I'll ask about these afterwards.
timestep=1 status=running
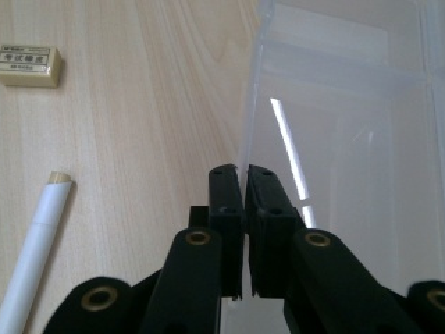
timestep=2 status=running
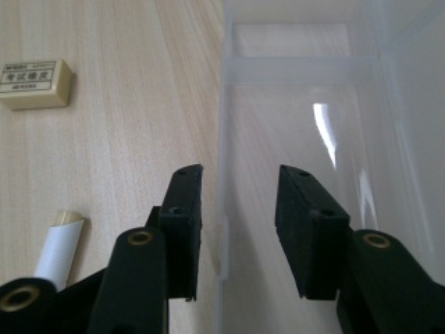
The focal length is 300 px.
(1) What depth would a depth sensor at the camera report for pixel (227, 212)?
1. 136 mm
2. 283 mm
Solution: 1
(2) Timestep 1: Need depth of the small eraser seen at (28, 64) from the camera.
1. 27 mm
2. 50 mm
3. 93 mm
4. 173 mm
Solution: 4
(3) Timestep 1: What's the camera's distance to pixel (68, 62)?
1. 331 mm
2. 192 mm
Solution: 2
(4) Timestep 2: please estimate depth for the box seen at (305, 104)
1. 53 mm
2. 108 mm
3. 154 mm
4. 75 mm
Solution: 3
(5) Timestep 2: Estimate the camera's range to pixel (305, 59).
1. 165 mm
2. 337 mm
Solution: 1
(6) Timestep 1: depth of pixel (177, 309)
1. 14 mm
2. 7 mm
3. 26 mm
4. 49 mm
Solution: 4
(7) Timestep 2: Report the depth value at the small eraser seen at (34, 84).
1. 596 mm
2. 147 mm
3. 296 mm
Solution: 2
